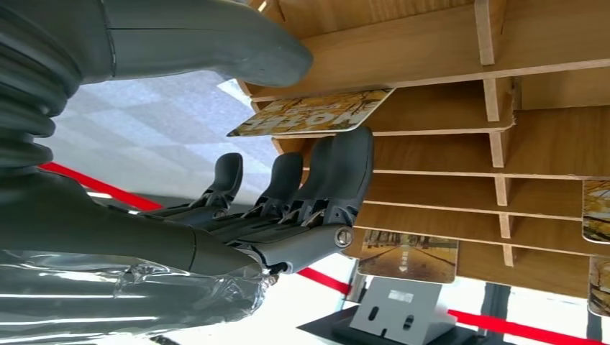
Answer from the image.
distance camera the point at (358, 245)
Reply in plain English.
Close to 24.0 centimeters.
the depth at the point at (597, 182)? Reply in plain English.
13.6 centimeters from the camera.
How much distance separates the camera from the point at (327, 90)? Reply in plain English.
Roughly 15.4 centimeters.
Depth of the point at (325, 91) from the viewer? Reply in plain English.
Close to 15.5 centimeters.
